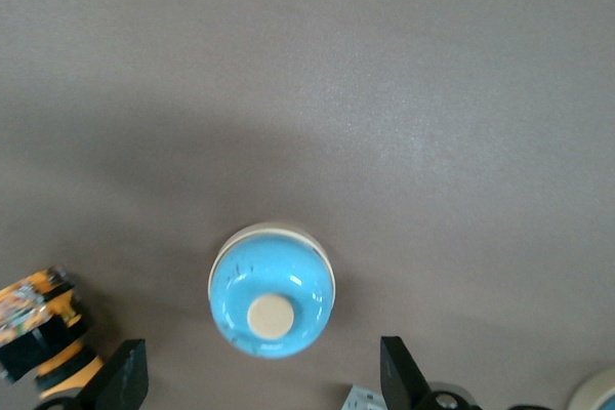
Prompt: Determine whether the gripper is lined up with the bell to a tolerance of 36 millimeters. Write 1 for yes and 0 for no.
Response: 1

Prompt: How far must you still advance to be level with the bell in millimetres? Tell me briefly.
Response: Approximately 11 millimeters.

